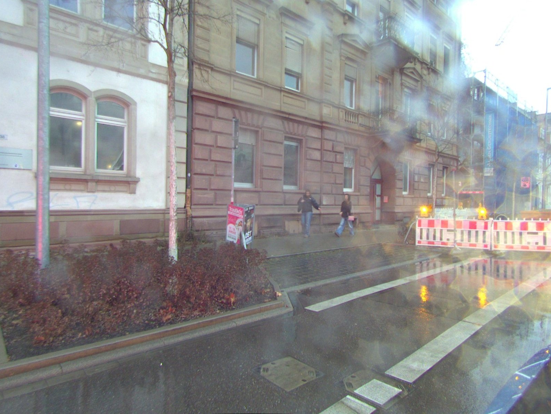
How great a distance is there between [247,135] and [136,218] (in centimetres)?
466

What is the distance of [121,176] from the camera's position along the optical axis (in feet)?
27.8

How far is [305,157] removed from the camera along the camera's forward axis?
44.1ft

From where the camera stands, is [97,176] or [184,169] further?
[184,169]

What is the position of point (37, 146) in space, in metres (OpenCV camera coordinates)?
(-5.33, -1.31, 7.30)

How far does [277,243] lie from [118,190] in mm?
4710

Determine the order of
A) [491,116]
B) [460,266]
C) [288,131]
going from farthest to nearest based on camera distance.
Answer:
[491,116]
[288,131]
[460,266]

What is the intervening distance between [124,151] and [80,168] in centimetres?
117

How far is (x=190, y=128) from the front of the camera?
9804 millimetres

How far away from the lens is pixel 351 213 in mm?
13058

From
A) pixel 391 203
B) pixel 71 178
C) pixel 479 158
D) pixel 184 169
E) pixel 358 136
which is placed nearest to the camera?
pixel 71 178

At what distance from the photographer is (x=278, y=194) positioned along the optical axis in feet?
40.6

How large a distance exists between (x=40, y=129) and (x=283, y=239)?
7.31 metres

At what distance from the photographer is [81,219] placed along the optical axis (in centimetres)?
794

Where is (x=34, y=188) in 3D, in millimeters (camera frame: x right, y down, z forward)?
(-5408, -394, 7310)

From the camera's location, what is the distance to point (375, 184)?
717 inches

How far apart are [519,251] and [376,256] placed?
15.9 feet

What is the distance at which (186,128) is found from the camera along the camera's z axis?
9.77m

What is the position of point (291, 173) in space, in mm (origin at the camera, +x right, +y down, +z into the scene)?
(586, -1212, 13077)

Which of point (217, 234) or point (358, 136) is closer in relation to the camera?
point (217, 234)

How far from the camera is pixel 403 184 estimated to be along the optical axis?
18.6 m

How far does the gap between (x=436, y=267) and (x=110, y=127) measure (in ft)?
35.2

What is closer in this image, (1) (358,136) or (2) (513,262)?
(2) (513,262)
